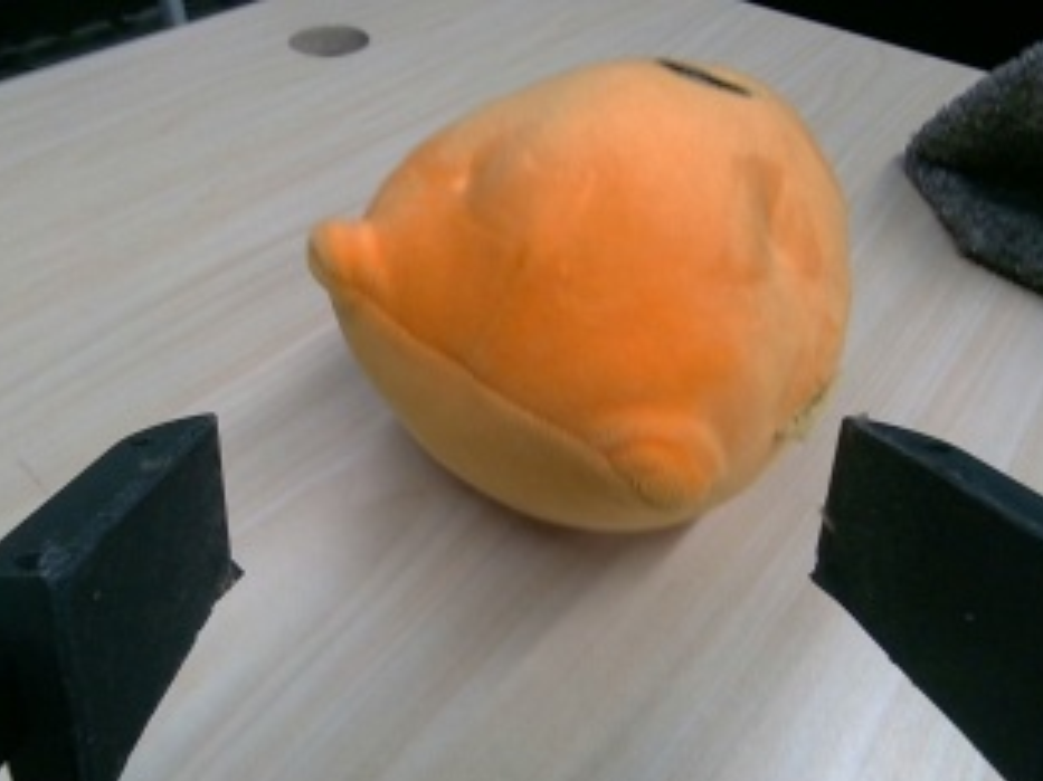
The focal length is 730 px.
Input: Is the grey fuzzy cloth at (1037, 159) found to the left or right of the orange plush toy in this wrist-cam image?
Output: right
Input: Would getting the orange plush toy to the grey fuzzy cloth at (1037, 159) involve moving it closer to the camera or farther from the camera?
Output: farther
Input: At a 7 cm opening, is the orange plush toy narrow enough for the gripper fingers?
Output: no
